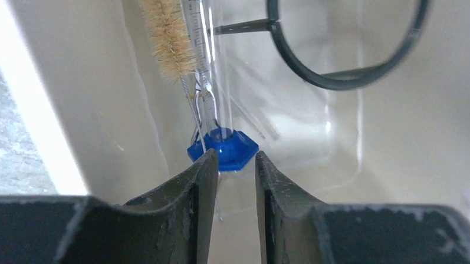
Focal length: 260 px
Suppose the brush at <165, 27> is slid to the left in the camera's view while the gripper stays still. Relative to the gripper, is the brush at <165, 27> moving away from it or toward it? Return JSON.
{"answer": "away from it"}
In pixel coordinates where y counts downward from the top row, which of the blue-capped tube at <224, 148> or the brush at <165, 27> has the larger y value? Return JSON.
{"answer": "the blue-capped tube"}
